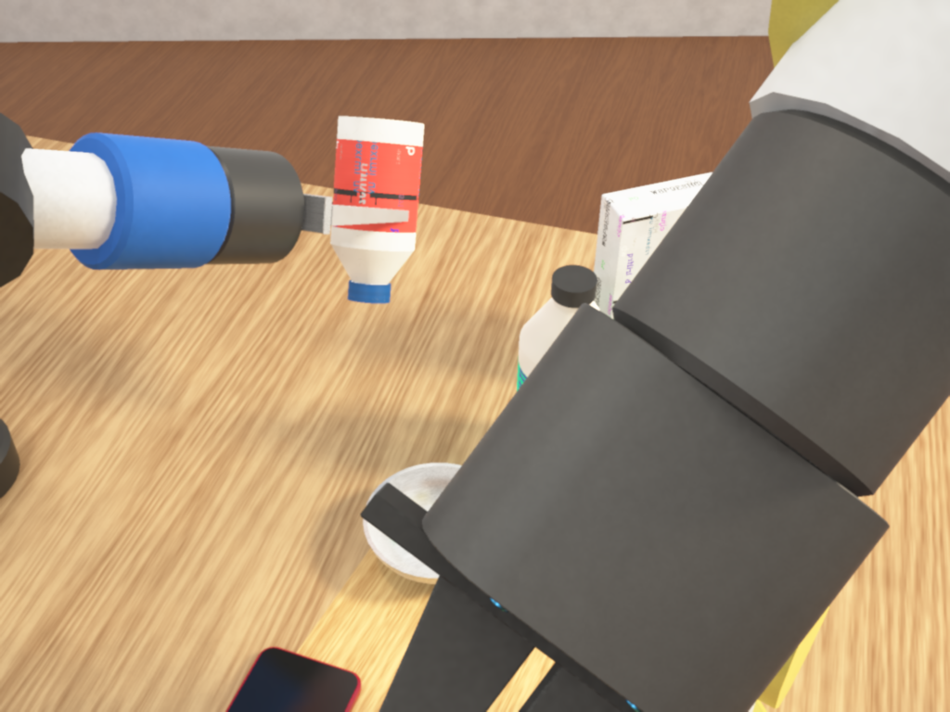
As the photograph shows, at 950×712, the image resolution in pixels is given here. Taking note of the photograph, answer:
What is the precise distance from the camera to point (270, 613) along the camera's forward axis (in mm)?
739

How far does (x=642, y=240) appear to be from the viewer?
80.5cm

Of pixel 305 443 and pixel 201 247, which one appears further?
pixel 305 443

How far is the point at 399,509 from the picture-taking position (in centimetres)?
23.6

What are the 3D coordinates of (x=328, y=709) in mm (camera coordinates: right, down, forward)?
(-89, 216, 677)

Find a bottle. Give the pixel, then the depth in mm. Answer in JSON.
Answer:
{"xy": [378, 183], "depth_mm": 741}

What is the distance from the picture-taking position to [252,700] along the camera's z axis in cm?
68.1

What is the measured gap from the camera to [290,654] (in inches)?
27.80

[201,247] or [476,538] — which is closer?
[476,538]

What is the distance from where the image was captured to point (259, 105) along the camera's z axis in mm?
3090

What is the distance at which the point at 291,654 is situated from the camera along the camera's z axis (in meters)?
0.706

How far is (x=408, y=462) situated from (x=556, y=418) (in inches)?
24.79

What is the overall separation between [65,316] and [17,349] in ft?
0.173

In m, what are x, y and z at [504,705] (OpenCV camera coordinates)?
(0.018, 0.218, 0.690)

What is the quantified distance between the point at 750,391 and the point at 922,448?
2.366 feet

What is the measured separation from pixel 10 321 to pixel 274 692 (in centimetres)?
45.8

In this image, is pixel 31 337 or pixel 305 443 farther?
pixel 31 337

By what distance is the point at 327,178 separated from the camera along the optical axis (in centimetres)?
281.5
